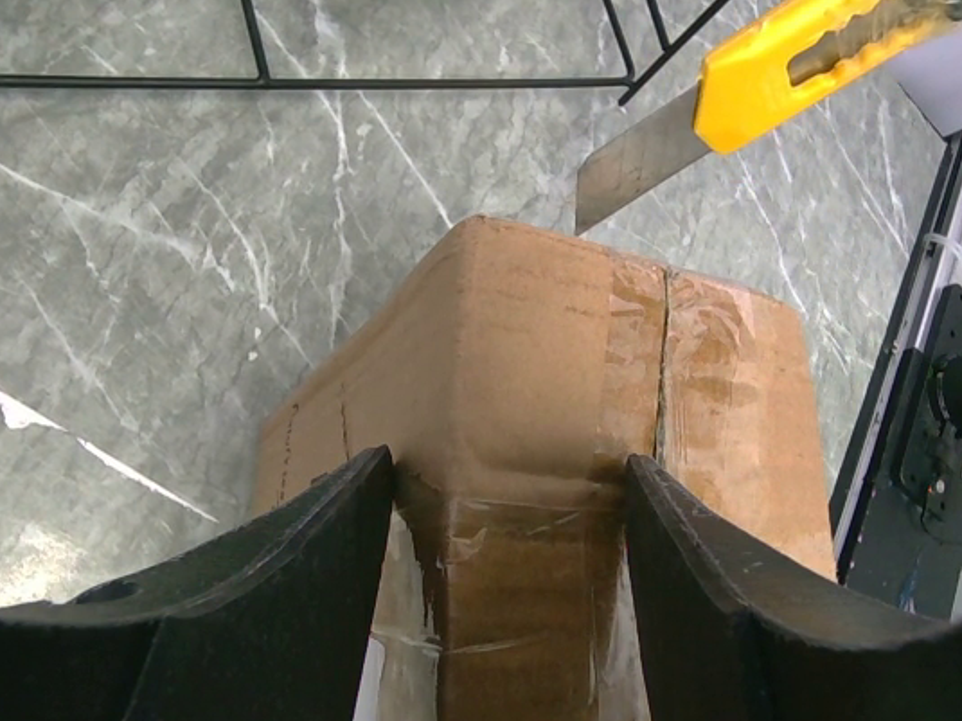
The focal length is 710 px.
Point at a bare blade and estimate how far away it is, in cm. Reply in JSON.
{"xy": [635, 164], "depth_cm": 13.6}
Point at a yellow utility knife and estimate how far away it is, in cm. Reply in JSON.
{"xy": [804, 51], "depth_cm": 11.9}
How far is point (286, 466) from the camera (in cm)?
25.2
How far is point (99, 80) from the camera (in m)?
0.30
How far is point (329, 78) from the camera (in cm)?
35.7
